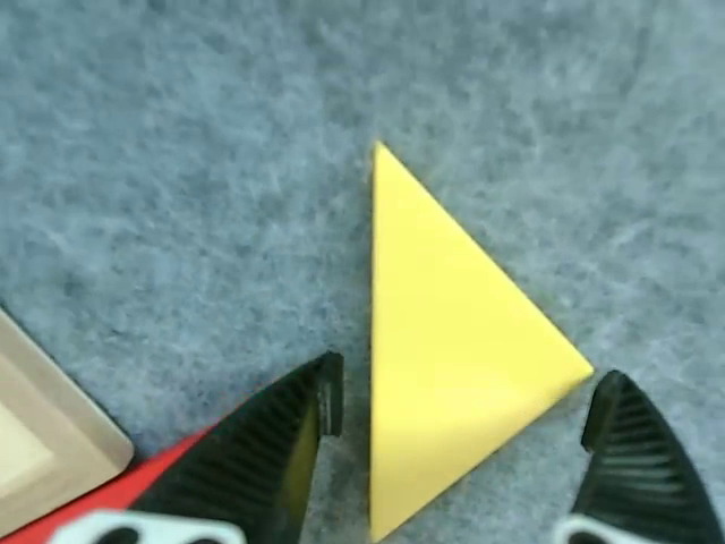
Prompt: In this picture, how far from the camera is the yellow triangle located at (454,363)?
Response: Depth: 10.7 cm.

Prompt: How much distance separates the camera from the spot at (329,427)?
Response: Its depth is about 11.2 cm.

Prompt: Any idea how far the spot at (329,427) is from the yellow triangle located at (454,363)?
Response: I get 3.1 cm.

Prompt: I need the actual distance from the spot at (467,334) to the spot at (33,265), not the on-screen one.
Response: It's about 9.8 cm.

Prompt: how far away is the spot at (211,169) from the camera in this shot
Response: Roughly 10.6 cm.

